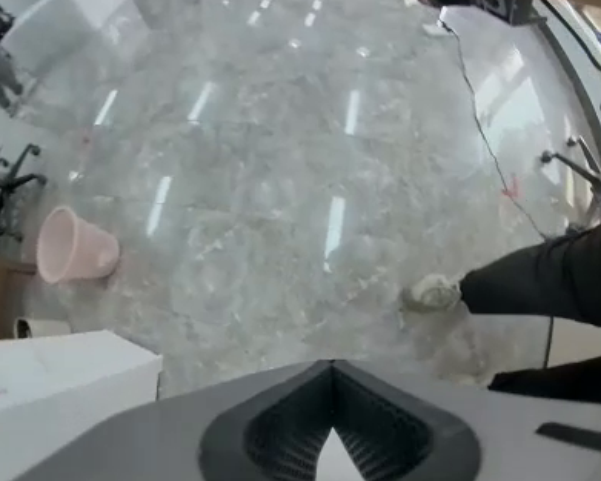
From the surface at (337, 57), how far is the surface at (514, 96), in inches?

About 43.9 in, straight-line.

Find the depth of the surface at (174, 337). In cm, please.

About 80.2 cm.

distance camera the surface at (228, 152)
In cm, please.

I'd say 92.7 cm.

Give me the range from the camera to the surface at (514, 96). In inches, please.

37.0 in from the camera.

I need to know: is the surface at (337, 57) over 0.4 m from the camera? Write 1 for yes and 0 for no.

1

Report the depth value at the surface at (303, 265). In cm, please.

Close to 80.7 cm.

